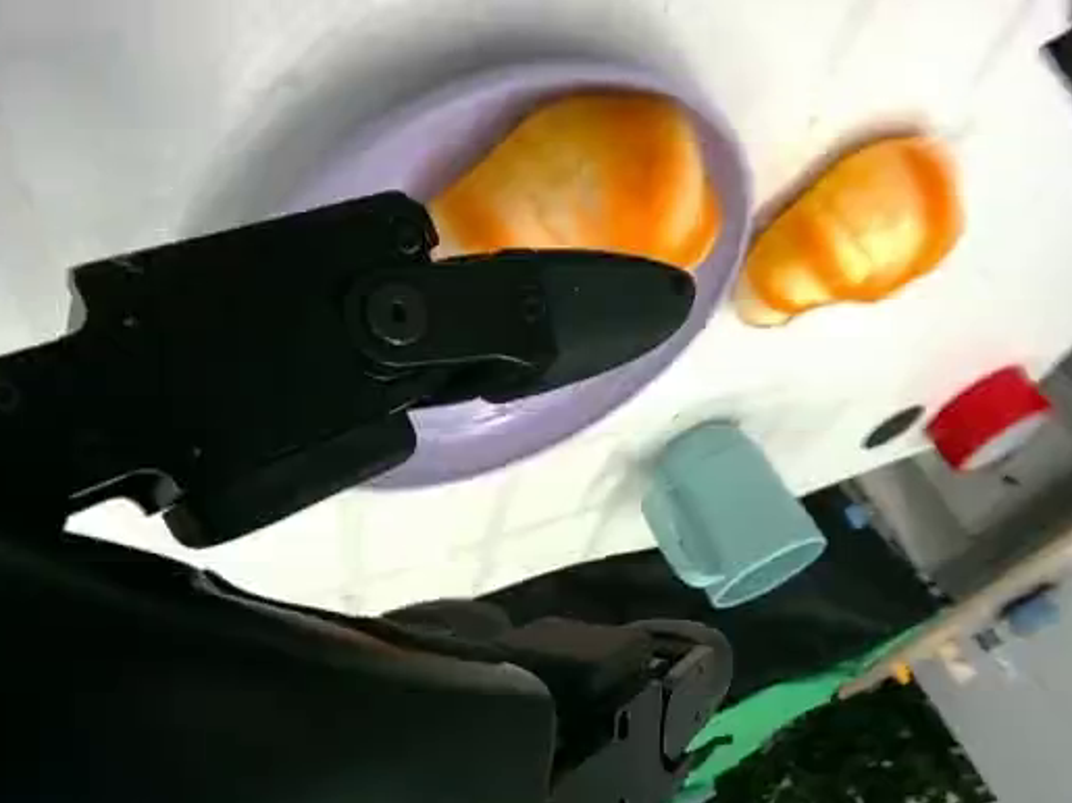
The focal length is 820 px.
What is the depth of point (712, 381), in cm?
47.5
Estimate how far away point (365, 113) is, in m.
0.227
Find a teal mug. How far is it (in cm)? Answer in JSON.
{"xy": [729, 504], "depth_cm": 50.9}
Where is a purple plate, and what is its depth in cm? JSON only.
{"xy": [356, 159], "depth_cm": 21.4}
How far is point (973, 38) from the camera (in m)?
0.325
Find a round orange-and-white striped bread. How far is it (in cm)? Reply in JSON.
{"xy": [581, 179], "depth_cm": 24.8}
